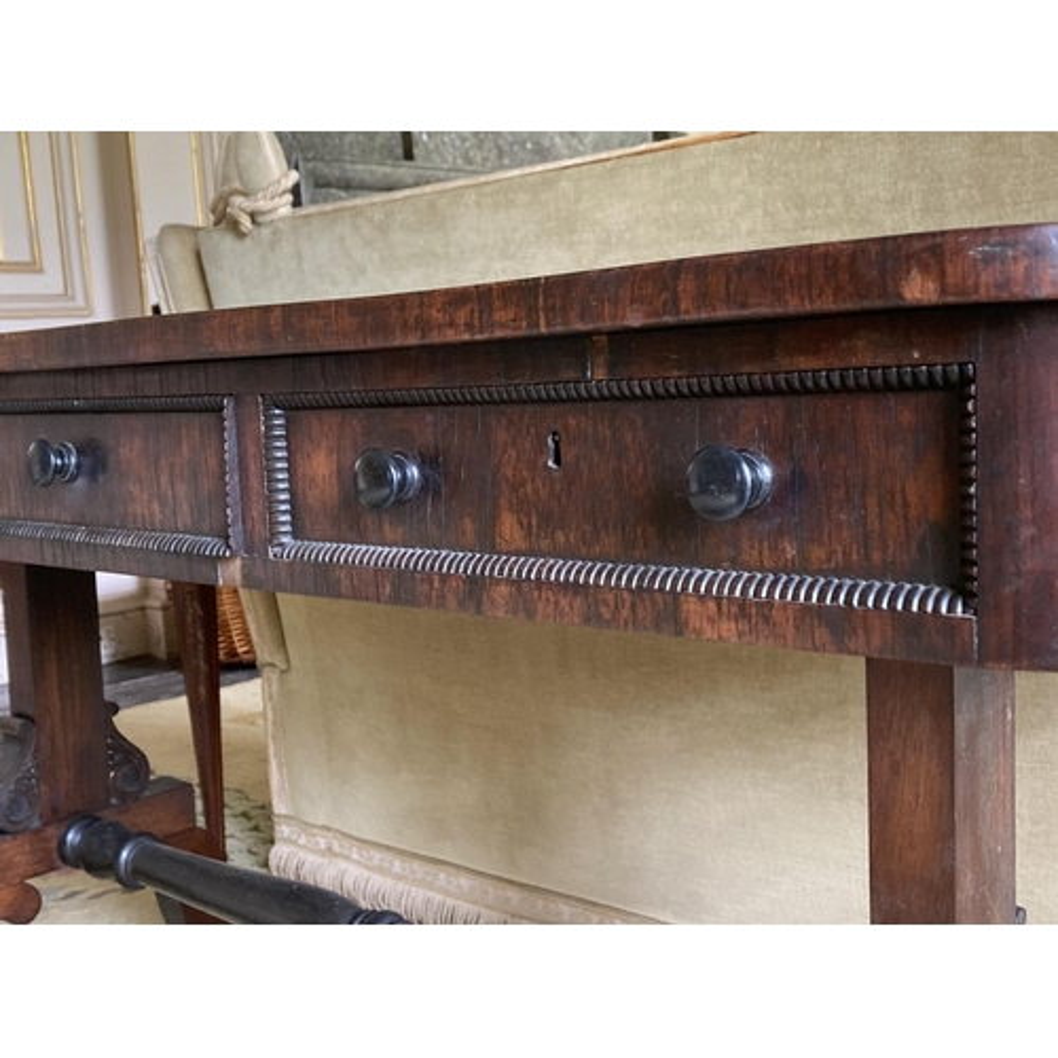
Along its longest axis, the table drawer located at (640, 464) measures forty-five centimetres.
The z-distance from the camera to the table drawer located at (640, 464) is one hundred twenty-seven centimetres.
